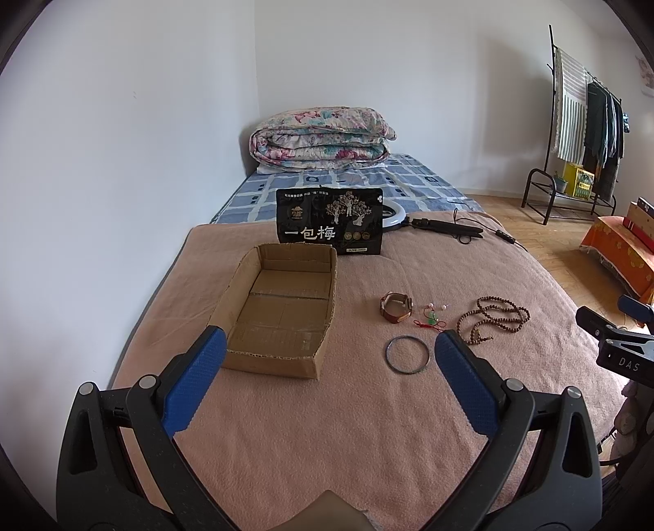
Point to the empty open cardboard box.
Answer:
[282, 310]
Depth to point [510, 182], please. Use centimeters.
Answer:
176.3
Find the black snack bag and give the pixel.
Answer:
[329, 220]
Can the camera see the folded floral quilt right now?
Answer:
Yes.
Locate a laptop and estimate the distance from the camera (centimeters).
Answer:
Can't see any laptop.
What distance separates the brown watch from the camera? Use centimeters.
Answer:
43.3
